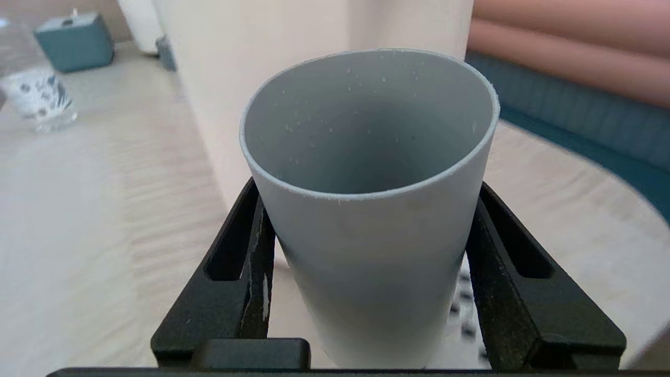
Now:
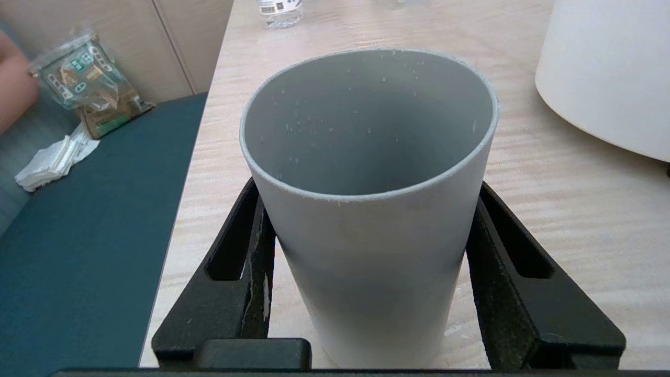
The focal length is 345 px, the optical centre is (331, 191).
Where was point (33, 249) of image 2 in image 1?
out of view
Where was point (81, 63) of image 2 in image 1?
out of view
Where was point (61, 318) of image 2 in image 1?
out of view
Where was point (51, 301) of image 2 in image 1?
out of view
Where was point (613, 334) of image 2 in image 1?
on the gripper
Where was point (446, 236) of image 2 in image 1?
on the gripper
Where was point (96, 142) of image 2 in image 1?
out of view
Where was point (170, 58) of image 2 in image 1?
out of view
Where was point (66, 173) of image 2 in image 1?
out of view
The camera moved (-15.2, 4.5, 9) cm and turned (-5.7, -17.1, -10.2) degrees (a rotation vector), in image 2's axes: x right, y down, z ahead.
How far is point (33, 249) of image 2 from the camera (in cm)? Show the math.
Match in image 1: out of view, so can't triangulate
Depth ≈ 65.1 cm
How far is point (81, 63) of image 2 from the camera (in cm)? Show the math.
Match in image 1: out of view, so can't triangulate
Depth ≈ 97.2 cm
